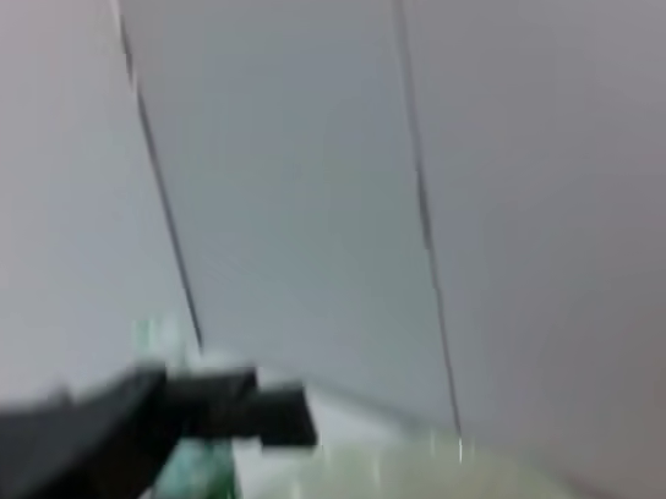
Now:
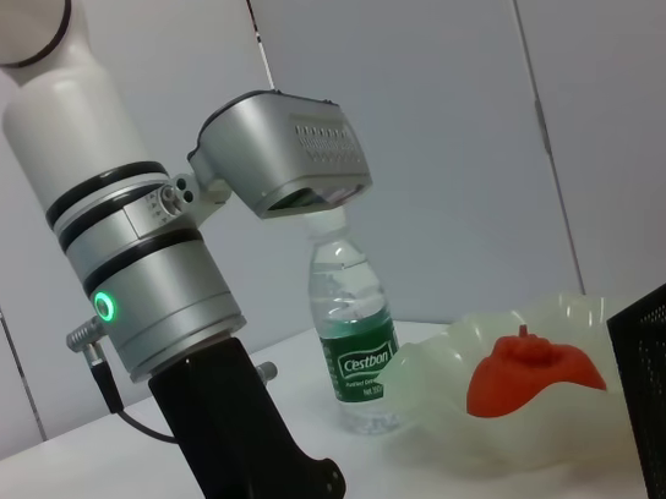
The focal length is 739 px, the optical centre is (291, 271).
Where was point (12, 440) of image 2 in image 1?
out of view
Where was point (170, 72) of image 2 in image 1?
[0, 59]
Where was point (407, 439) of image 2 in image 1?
out of view
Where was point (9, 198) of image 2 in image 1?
out of view
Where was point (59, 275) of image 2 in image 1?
out of view
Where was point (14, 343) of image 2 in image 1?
out of view
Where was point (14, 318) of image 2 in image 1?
out of view
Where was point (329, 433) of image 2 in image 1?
out of view
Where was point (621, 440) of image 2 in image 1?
out of view
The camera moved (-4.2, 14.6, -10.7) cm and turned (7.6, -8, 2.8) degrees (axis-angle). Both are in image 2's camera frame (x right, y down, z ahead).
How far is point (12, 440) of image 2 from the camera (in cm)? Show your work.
In image 1: out of view, so can't triangulate
Depth ≈ 84.2 cm
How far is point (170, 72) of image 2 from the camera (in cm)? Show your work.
In image 1: (0, 59)
Lens distortion: small
With the camera's turn undone = (0, 59) rotated by (-7.6, 8, -2.8) degrees = (113, 180)
Shift in y = 180 - 72 = 108 px
Pixels from centre = 180 - 271 = -91 px
Depth = (focal length × move down - pixels from centre × move ahead) / shift = (739 × 14.6 - (-91) × (-10.7)) / 108 = (10789.4 - 973.7) / 108 = 9815.7 / 108 = 90.9 cm
